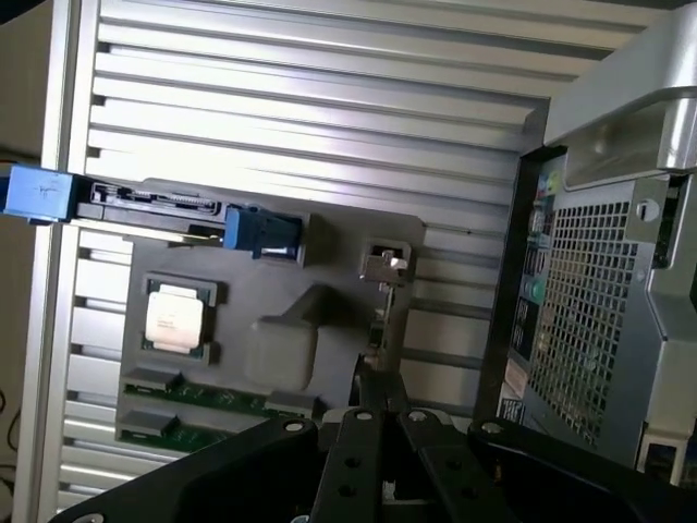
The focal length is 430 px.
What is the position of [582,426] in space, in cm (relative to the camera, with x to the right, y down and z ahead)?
(11.1, 7.6, 20.1)

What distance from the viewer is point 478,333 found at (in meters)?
0.328

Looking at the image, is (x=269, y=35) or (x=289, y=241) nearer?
(x=289, y=241)

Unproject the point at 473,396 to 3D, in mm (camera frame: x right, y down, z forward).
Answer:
(97, 101, 331)

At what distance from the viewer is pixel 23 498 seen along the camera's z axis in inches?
14.42

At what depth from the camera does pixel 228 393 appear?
1.076ft

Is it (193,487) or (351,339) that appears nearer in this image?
(193,487)

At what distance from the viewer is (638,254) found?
17.5cm

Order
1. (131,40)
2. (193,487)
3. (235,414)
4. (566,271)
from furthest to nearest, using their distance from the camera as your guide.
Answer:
(131,40), (235,414), (566,271), (193,487)

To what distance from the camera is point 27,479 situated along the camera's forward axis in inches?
14.35

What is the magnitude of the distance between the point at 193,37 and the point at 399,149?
0.589ft

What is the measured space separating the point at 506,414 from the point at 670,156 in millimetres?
217

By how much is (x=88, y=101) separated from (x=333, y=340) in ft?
0.875

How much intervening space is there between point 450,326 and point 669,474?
179 mm

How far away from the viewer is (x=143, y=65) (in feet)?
1.079

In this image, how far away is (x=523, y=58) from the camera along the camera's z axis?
31.0cm

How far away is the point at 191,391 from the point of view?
1.061 feet

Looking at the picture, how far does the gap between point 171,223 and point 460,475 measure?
145 mm

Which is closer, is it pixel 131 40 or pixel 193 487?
pixel 193 487

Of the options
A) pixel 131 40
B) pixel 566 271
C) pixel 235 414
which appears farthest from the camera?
pixel 131 40

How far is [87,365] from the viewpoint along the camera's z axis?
34.9cm

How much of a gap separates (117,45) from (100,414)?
0.297 m

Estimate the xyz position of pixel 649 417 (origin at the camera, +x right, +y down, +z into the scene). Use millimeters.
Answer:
(111, 56, 156)
